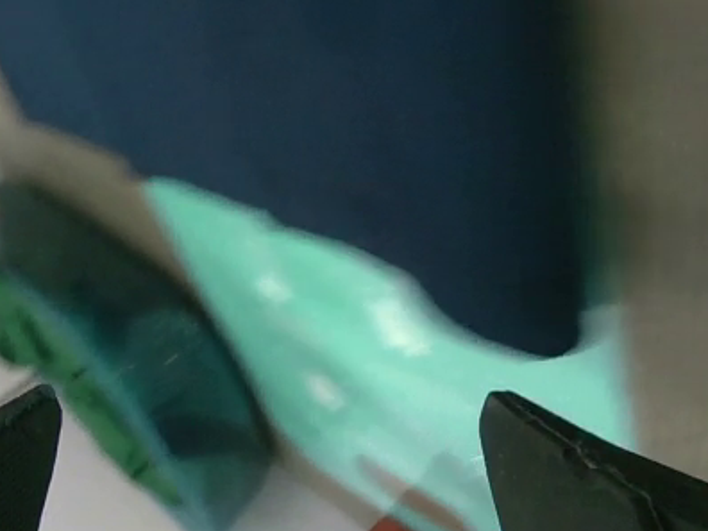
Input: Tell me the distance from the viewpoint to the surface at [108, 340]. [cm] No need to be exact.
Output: The camera is 37 centimeters from the surface at [108, 340].
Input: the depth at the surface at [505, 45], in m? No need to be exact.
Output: About 0.15 meters.
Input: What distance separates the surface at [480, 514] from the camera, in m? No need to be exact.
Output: Its depth is about 0.30 meters.
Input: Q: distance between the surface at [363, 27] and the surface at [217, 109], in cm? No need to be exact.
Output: Straight line: 9 centimeters.
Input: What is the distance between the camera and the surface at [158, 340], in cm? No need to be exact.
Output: Close to 38 centimeters.
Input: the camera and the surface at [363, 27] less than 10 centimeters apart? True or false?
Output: false
